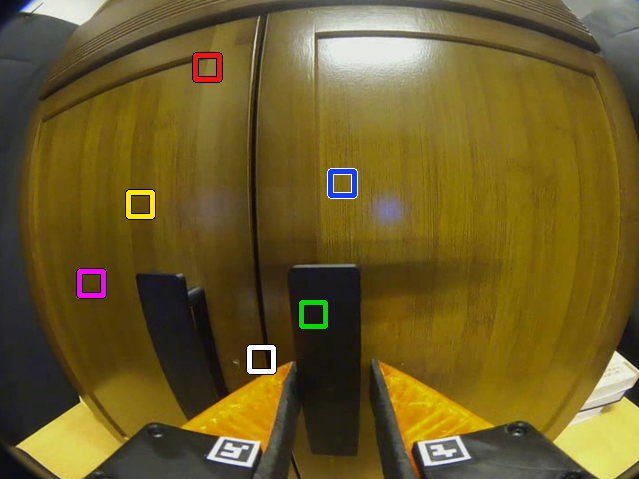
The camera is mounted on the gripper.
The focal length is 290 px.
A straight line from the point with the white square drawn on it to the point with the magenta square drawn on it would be 5.7 inches long.
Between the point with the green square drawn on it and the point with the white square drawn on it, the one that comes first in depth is the point with the green square drawn on it.
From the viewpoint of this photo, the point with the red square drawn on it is 5.4 inches away.
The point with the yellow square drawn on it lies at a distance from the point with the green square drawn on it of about 5.1 inches.
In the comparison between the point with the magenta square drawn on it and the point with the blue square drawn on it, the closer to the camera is the point with the blue square drawn on it.
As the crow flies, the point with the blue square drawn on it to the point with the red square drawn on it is 4.7 inches.
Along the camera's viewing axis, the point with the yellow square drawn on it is 6.1 inches out.
